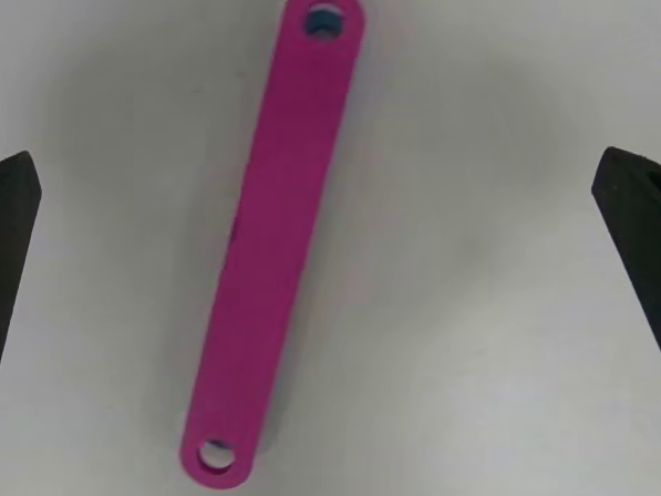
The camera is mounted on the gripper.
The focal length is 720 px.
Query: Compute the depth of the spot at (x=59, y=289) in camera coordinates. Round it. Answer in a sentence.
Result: The spot at (x=59, y=289) has a depth from the camera of 19 cm.
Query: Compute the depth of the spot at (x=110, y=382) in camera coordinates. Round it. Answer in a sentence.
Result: The spot at (x=110, y=382) has a depth from the camera of 20 cm.
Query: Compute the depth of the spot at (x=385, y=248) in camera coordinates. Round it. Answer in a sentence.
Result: The spot at (x=385, y=248) has a depth from the camera of 19 cm.
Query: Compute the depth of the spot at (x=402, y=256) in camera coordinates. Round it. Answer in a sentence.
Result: The spot at (x=402, y=256) has a depth from the camera of 19 cm.
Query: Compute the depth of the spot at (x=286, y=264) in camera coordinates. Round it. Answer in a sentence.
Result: The spot at (x=286, y=264) has a depth from the camera of 18 cm.
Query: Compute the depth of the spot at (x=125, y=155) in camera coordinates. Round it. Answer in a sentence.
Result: The spot at (x=125, y=155) has a depth from the camera of 19 cm.
